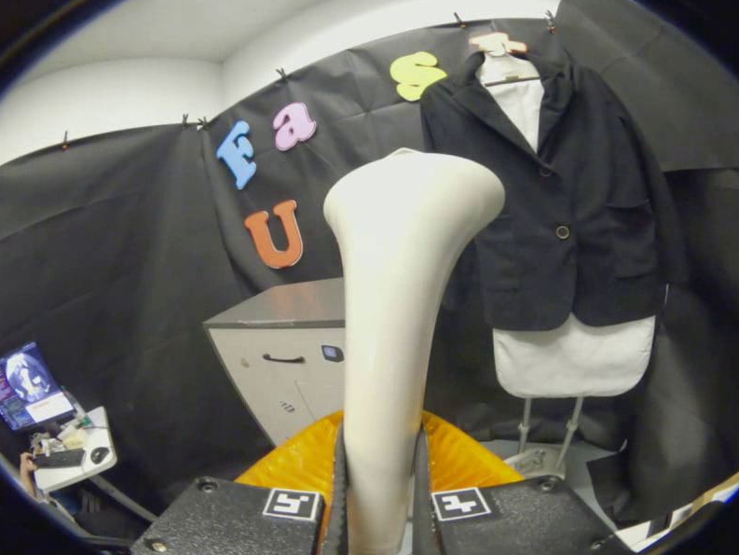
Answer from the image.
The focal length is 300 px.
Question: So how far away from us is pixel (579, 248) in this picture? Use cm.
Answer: 44.6 cm

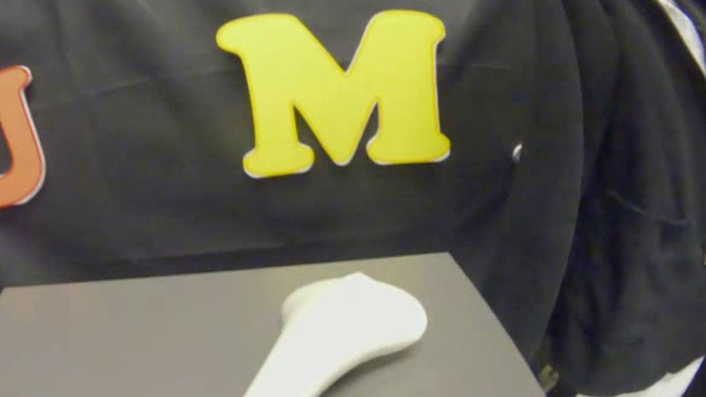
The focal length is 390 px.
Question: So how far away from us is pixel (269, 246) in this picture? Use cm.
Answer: 73.5 cm

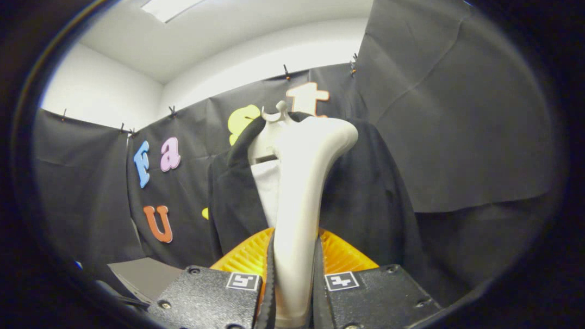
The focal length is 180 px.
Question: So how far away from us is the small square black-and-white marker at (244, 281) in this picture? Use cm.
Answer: 6.2 cm

